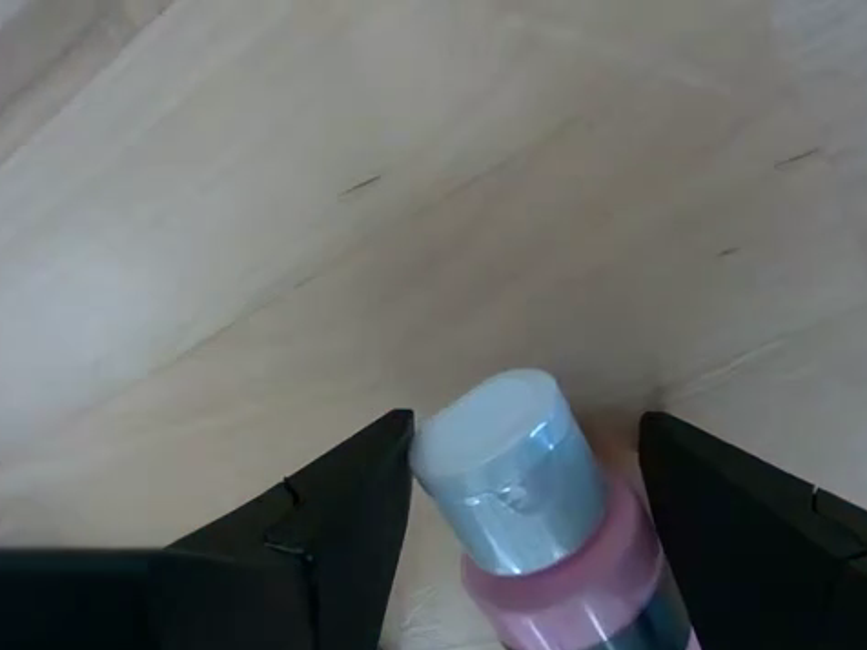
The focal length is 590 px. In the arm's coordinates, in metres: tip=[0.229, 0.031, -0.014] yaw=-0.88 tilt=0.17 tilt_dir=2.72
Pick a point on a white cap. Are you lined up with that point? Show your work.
White cap: pixel (507, 472)
Spot straight below the gripper: (528, 436)
Error right in the image ~ -0.001 m
Error up in the image ~ 0.010 m, after correcting for the viewing angle (in raw pixels, the point is below the landing spot)
Image right, in the arm's axes = (cos(yaw), sin(yaw)) = (cos(-0.88), sin(-0.88)) = (0.637, -0.771)
Image up, in the arm's axes = (-sin(yaw), cos(yaw)) = (0.771, 0.637)
Move = error right * image right + error up * image up = -0.001 * (0.637, -0.771) + 0.010 * (0.771, 0.637) = (0.007, 0.007) m
Goal = tip + move = (0.229, 0.031) + (0.007, 0.007) = (0.236, 0.038) m
Distance to move = sqrt(0.007**2 + 0.007**2) = 0.010 m
Lined up (within 0.02 m)? 0.010 < 0.02, so yes
